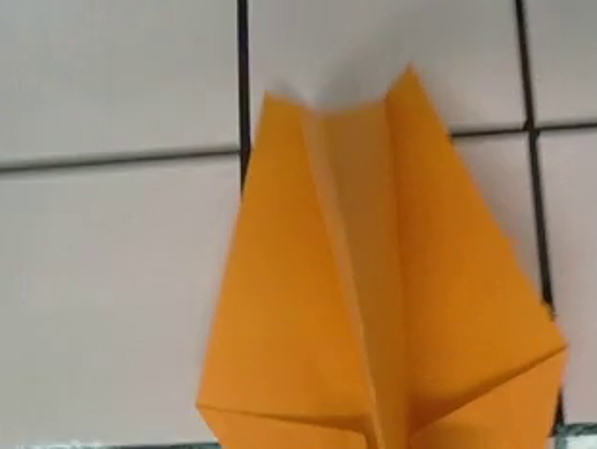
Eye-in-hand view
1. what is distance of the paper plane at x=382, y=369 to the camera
Approx. 23.2 cm
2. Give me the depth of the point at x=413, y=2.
Approx. 27.0 cm
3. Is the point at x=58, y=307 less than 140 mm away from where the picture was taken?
No
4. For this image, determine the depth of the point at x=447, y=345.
Approx. 23.5 cm
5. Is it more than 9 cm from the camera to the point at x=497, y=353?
Yes
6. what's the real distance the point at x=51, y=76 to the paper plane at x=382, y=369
Approx. 16.3 cm
